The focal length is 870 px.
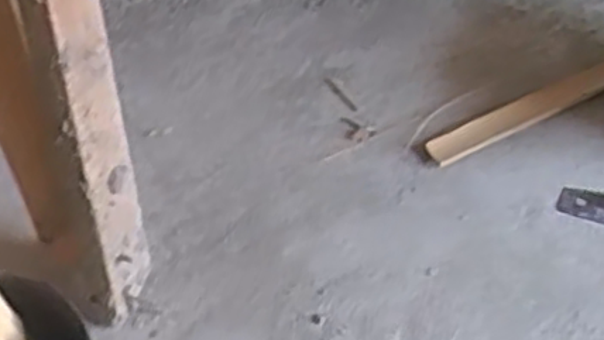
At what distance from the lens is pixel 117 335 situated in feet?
2.982

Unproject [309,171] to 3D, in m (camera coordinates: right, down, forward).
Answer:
(0.010, 0.001, 1.026)

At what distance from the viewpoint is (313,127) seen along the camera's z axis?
1064mm

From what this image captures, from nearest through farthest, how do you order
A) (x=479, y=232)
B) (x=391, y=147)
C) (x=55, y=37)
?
(x=55, y=37) < (x=479, y=232) < (x=391, y=147)

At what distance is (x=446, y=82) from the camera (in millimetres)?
1054

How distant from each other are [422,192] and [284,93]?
24.2 cm

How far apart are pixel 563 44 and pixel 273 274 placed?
0.495 meters

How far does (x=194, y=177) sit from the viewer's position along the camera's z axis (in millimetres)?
1033

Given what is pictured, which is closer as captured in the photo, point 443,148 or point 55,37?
point 55,37

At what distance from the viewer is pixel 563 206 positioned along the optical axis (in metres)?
0.933

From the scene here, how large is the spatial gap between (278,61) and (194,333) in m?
0.403

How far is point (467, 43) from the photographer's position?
1110 millimetres

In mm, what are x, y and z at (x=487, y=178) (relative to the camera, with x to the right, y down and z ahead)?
(206, 10, 959)

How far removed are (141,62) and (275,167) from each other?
0.788 feet

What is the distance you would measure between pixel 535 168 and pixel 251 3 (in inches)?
18.07

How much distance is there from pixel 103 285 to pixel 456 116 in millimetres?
432

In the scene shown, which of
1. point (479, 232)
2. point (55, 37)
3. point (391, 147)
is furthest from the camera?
point (391, 147)

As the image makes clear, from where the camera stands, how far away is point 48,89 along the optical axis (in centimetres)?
79.3

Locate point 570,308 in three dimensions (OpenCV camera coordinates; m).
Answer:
(0.263, 0.136, 0.842)

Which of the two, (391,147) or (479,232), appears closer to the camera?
(479,232)

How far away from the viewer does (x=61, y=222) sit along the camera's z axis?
88.4cm

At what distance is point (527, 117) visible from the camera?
101.0 cm

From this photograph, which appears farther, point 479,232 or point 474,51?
point 474,51
